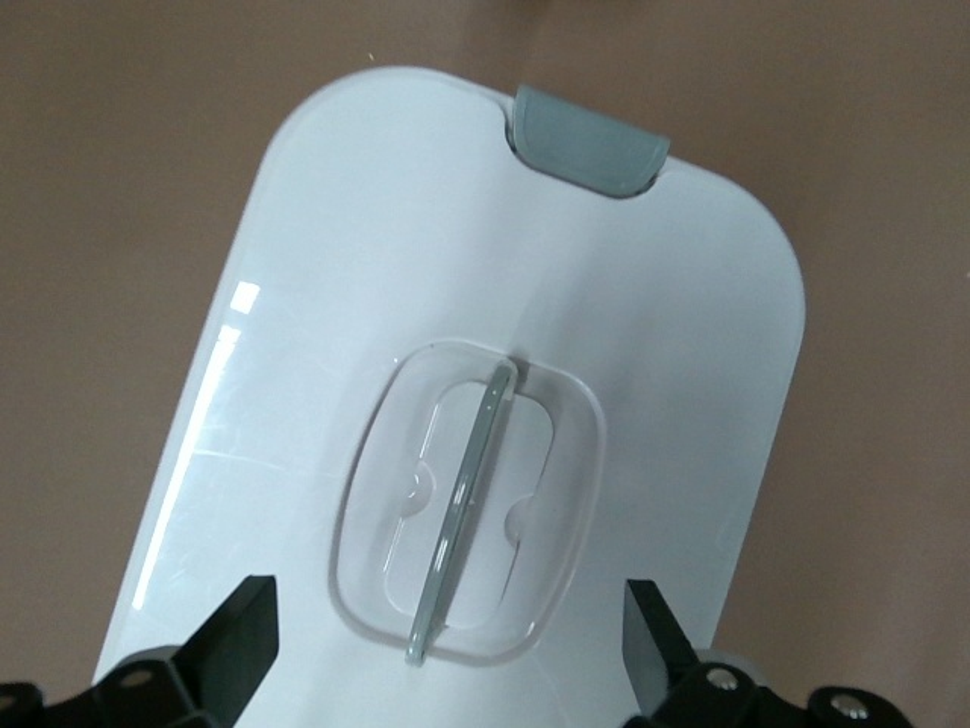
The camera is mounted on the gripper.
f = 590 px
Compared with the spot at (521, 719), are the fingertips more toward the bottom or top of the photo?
Top.
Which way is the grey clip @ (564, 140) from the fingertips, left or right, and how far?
1.6 inches to the right.
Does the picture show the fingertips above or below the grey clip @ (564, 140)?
Below.
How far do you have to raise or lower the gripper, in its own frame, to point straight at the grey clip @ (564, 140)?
5.9 inches up.
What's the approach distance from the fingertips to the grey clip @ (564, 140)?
Roughly 3.7 inches.
